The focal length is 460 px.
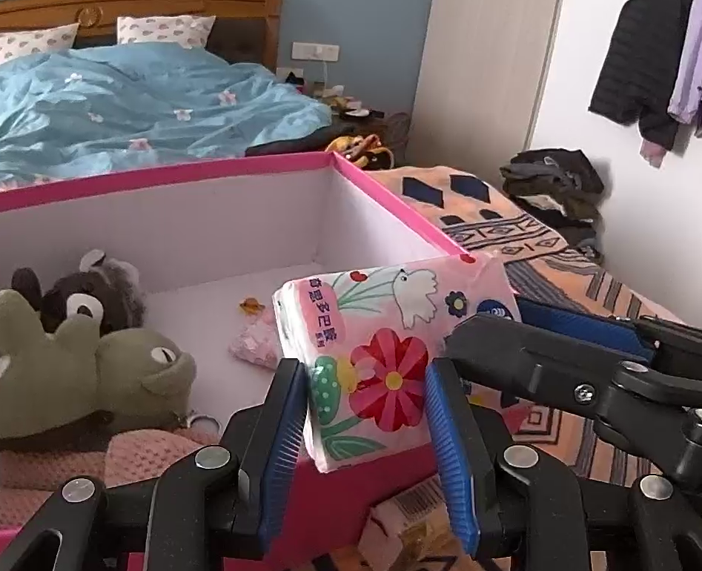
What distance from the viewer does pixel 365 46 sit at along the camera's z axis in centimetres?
211.5

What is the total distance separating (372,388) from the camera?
12.0 centimetres

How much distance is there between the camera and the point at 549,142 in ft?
5.446

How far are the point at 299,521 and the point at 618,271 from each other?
1.666 metres

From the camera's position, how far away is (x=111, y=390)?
0.201m

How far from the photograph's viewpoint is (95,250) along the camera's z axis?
291mm

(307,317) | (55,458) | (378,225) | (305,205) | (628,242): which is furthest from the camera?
(628,242)

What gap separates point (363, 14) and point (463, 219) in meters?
1.953

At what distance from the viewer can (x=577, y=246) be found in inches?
57.50

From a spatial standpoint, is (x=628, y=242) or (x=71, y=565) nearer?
(x=71, y=565)

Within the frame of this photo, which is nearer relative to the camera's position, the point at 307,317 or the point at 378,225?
the point at 307,317

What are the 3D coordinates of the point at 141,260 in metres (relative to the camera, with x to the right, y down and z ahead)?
(-0.157, -0.017, 0.317)

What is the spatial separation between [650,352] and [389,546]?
13.1 centimetres

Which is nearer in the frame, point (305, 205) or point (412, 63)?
point (305, 205)

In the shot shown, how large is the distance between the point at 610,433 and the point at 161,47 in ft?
5.959

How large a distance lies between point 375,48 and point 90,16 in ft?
4.683

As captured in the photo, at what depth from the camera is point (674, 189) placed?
47.89 inches

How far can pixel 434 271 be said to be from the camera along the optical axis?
0.137 m

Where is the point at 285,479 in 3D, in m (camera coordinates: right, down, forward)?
(-0.014, 0.040, 0.088)

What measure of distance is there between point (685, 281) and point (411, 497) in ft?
4.965

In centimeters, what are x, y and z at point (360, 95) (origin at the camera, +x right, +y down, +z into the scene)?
(4.6, -100.1, 226.5)

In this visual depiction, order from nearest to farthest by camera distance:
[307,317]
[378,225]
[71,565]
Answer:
[71,565] < [307,317] < [378,225]

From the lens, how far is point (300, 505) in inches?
5.82
